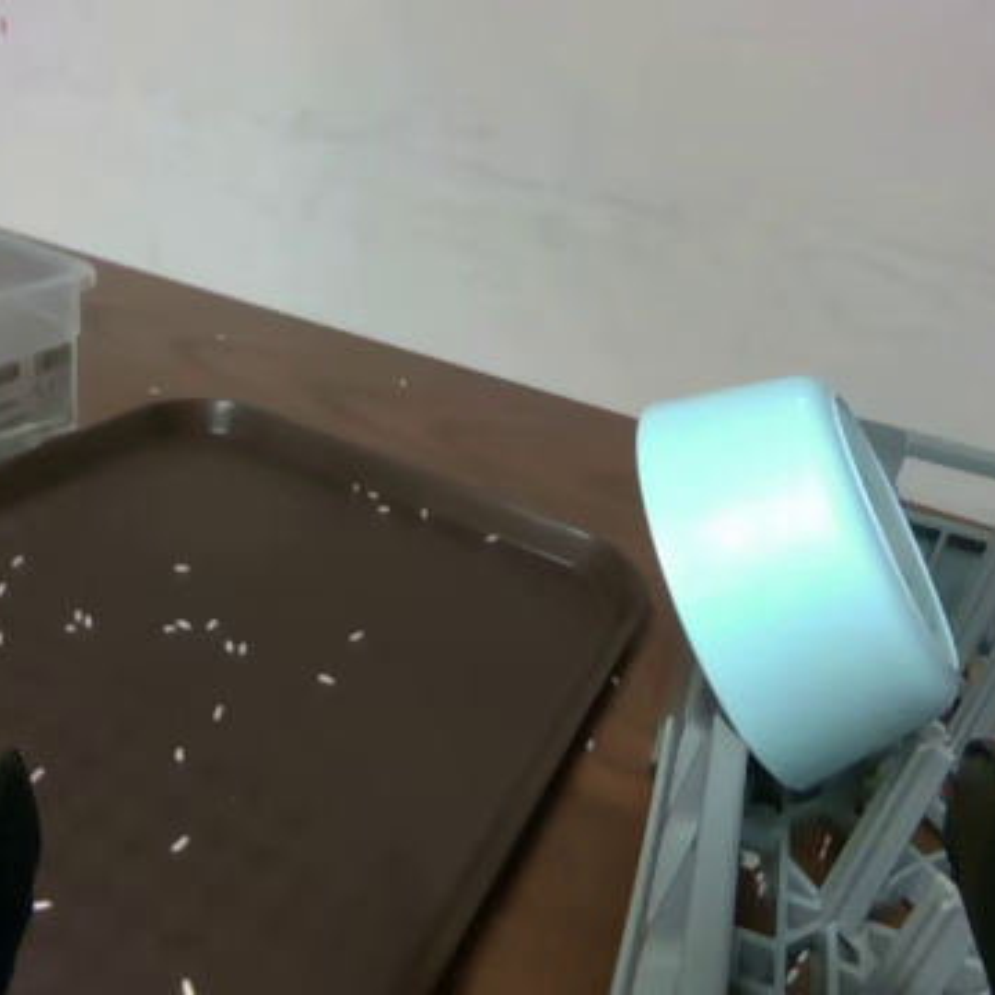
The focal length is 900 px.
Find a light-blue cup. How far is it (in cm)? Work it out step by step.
Position in the image: (791, 565)
Opposite edges: (721, 390), (867, 755)
Size in the image = sqrt((867 - 721)^2 + (755 - 390)^2) = 393 px
Physical size: about 9.6 cm
Distance from the camera = focal length * physical size / size in the image = 900 * 9.6 / 393 = 22.0 cm
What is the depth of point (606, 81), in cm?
55.3
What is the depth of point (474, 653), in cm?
38.2
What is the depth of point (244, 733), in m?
0.322
